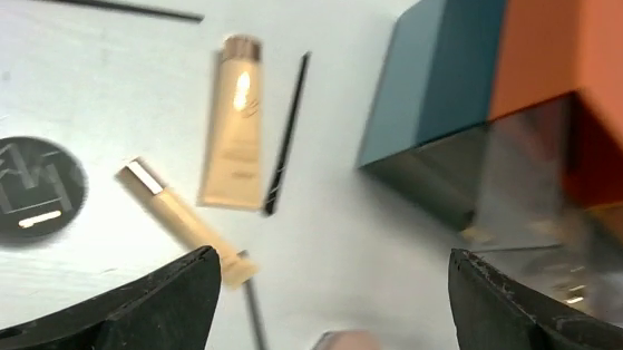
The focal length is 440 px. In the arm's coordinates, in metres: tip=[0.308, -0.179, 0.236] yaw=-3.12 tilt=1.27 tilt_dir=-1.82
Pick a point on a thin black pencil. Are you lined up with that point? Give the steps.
Thin black pencil: at (172, 15)
Where the gripper would land if lowered straight down: (137, 298)
Error right in the image ≈ -0.007 m, after correcting for the viewing angle (in raw pixels, the point is right of the landing spot)
Error up in the image ≈ 0.234 m
Image right, in the arm's axes = (cos(yaw), sin(yaw)) = (cos(-3.12), sin(-3.12)) = (-1.000, -0.022)
Image up, in the arm's axes = (-sin(yaw), cos(yaw)) = (0.022, -1.000)
Move = error right × image right + error up × image up = -0.007 × (-1.000, -0.022) + 0.234 × (0.022, -1.000) = (0.012, -0.234) m
New position = tip + move = (0.308, -0.179) + (0.012, -0.234) = (0.320, -0.413) m
Length of the move = √(0.012² + (-0.234)²) = 0.234 m
Lined up (within 0.02 m)? 0.234 ≥ 0.02, so no
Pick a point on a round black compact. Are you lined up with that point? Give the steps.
Round black compact: at (42, 188)
Where the gripper would land if lowered straight down: (137, 298)
Error right in the image ≈ -0.071 m
Error up in the image ≈ 0.060 m
Image right, in the arm's axes = (cos(yaw), sin(yaw)) = (cos(-3.12), sin(-3.12)) = (-1.000, -0.022)
Image up, in the arm's axes = (-sin(yaw), cos(yaw)) = (0.022, -1.000)
Move = error right × image right + error up × image up = -0.071 × (-1.000, -0.022) + 0.060 × (0.022, -1.000) = (0.072, -0.058) m
New position = tip + move = (0.308, -0.179) + (0.072, -0.058) = (0.380, -0.237) m
Length of the move = √(0.072² + (-0.058)²) = 0.092 m
Lined up (within 0.02 m)? 0.092 ≥ 0.02, so no
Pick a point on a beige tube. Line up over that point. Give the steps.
Beige tube: at (137, 176)
Where the gripper would land if lowered straight down: (137, 298)
Error right in the image ≈ -0.016 m
Error up in the image ≈ 0.084 m
Image right, in the arm's axes = (cos(yaw), sin(yaw)) = (cos(-3.12), sin(-3.12)) = (-1.000, -0.022)
Image up, in the arm's axes = (-sin(yaw), cos(yaw)) = (0.022, -1.000)
Move = error right × image right + error up × image up = -0.016 × (-1.000, -0.022) + 0.084 × (0.022, -1.000) = (0.018, -0.084) m
New position = tip + move = (0.308, -0.179) + (0.018, -0.084) = (0.326, -0.263) m
Length of the move = √(0.018² + (-0.084)²) = 0.086 m
Already lined up (within 0.02 m)? 0.086 ≥ 0.02, so no
